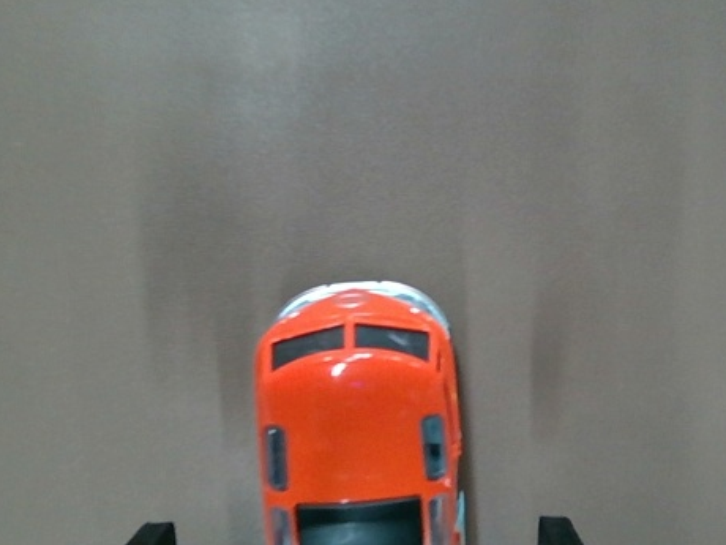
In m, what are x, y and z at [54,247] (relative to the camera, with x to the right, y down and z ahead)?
(-0.089, -0.007, 0.181)

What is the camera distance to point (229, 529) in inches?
7.24

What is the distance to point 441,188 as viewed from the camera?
17.6 centimetres

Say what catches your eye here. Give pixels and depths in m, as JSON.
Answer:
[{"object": "bus", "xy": [359, 485], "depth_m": 0.129}]

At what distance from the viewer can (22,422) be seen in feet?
0.61

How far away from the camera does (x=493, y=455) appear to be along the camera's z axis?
0.18 m

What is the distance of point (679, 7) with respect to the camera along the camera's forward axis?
0.17 m

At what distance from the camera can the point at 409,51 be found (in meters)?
0.17

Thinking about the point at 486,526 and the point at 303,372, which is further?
the point at 486,526

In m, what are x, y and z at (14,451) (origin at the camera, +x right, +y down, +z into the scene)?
(-0.104, 0.053, 0.185)

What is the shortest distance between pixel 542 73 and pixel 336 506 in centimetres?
12.8

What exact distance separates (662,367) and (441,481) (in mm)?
86

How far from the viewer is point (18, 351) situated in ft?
0.60

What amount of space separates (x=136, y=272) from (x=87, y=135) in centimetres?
4.1

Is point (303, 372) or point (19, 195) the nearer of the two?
point (303, 372)

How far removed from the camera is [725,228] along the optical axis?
0.17 metres

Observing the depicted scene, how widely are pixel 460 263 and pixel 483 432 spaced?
5.1cm
